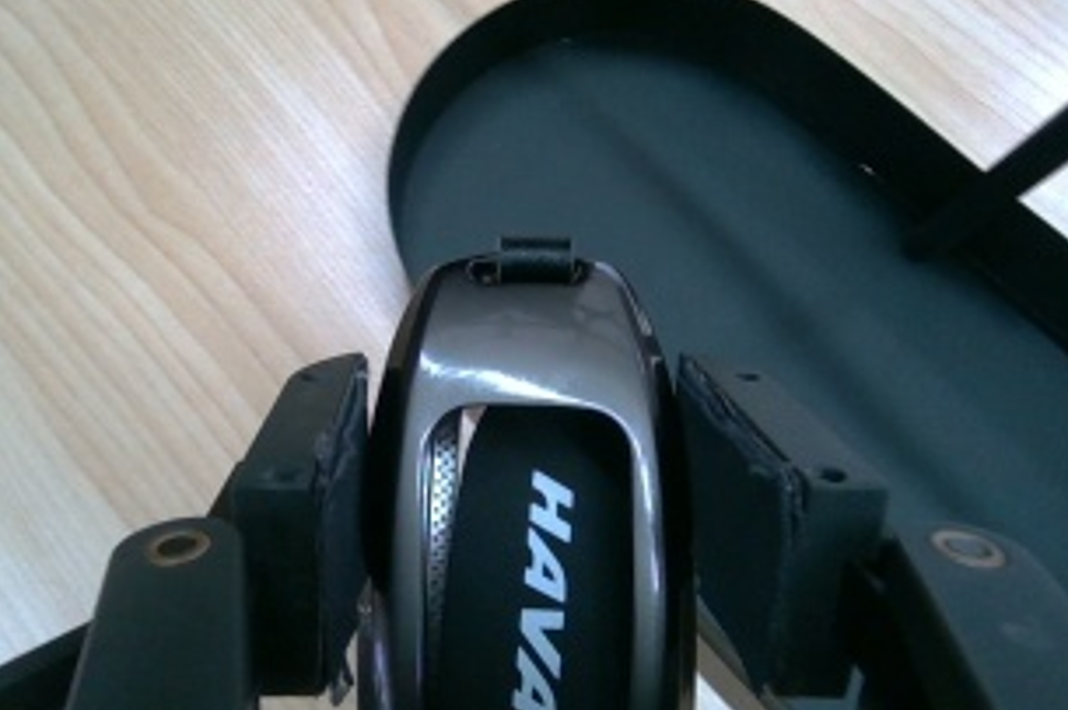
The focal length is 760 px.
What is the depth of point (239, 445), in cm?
24.3
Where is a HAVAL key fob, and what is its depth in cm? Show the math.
Location: (526, 638)
Opposite edges: (369, 515), (684, 515)
Apparent span = 684 - 369 = 315 px
Physical span ≈ 3.5 cm
Depth = focal length × physical span / apparent span = 760 × 3.5 / 315 = 8.4 cm
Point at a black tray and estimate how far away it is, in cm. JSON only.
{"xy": [635, 120], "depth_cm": 27.0}
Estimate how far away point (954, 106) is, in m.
0.268
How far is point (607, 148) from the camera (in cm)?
26.8
